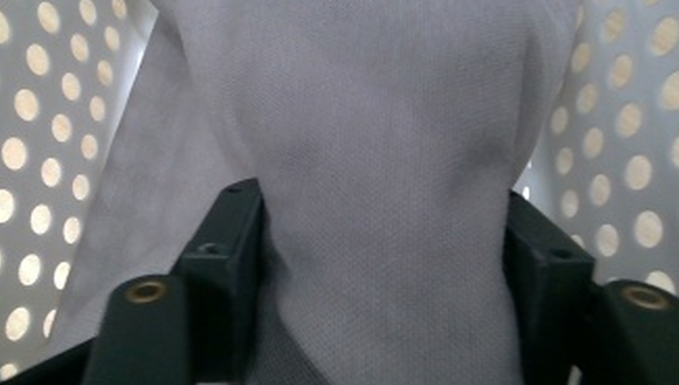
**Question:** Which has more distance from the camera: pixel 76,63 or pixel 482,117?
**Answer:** pixel 76,63

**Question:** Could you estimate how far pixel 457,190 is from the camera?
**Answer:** 8.4 centimeters

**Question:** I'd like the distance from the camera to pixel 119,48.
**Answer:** 16.2 centimeters

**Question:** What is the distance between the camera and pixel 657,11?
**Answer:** 10.9 centimeters

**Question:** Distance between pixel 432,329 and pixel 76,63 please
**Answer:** 13.3 centimeters

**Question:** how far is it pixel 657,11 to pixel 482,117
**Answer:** 6.1 centimeters

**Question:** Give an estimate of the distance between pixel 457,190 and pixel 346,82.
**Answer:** 2.9 centimeters

